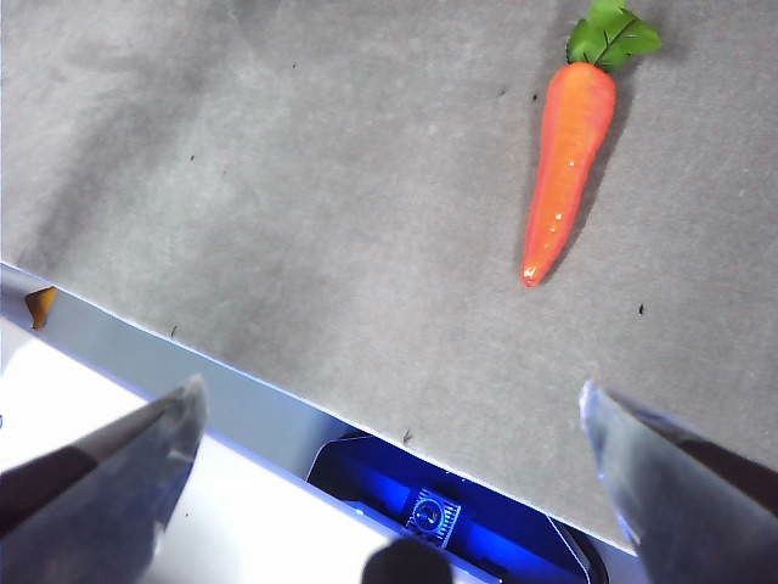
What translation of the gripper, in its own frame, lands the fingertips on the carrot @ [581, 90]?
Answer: The carrot @ [581, 90] is 11.1 cm right, 6.5 cm up and 23.8 cm forward.
